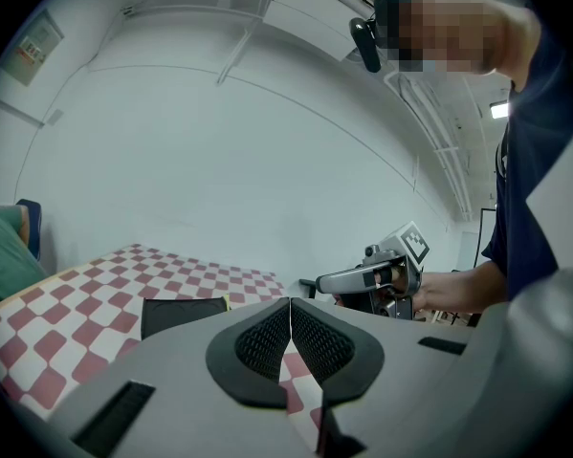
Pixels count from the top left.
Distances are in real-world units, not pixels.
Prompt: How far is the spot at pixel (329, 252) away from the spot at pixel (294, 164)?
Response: ~0.772 metres.

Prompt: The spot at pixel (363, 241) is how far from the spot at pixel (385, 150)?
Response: ~1.098 metres.

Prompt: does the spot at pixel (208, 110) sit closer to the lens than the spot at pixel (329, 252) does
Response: Yes.

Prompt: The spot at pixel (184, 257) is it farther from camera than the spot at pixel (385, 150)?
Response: No.

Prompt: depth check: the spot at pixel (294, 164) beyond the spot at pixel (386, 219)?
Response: No.

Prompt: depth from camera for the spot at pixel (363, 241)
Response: ~1.327 metres.

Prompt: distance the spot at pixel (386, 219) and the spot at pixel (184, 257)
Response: ~1.916 metres.

